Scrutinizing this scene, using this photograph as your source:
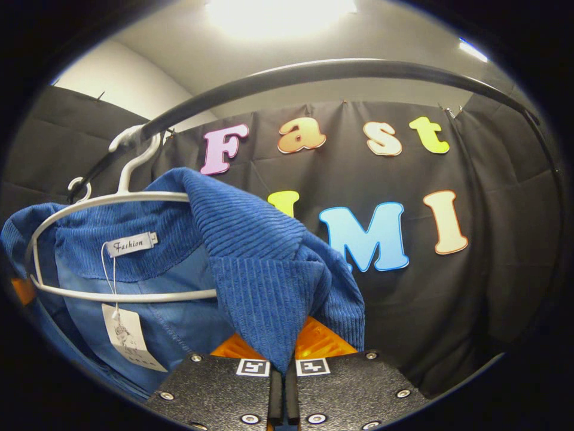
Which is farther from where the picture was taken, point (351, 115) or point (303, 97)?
point (303, 97)

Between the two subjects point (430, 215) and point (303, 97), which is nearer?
point (430, 215)

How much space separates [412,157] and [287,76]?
0.86 m

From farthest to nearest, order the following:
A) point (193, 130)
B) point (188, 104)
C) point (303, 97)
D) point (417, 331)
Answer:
point (303, 97), point (193, 130), point (417, 331), point (188, 104)

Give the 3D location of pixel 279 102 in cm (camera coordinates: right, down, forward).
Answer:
(-8.7, -166.1, 207.6)

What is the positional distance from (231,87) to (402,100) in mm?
2771

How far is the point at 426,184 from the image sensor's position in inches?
25.69

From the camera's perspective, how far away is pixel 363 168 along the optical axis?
73.6 centimetres

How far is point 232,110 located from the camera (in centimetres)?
215.5

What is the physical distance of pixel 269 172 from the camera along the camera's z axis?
2.653 ft

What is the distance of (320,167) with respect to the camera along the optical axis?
0.77 m

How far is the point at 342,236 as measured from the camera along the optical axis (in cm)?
68.1

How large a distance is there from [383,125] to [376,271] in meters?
0.78

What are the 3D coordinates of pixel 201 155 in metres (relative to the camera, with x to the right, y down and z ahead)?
(-0.449, -0.365, 0.896)

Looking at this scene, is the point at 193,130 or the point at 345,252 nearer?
the point at 345,252

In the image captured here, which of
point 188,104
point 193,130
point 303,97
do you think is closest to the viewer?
point 188,104

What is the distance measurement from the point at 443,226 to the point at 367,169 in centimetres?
42.5

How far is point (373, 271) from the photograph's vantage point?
61.4 cm

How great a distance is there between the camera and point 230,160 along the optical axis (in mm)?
864

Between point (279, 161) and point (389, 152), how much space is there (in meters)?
0.51

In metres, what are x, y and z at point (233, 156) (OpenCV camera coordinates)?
(-0.258, -0.326, 0.863)

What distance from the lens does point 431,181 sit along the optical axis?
2.128 feet

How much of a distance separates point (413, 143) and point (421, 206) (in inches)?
14.46
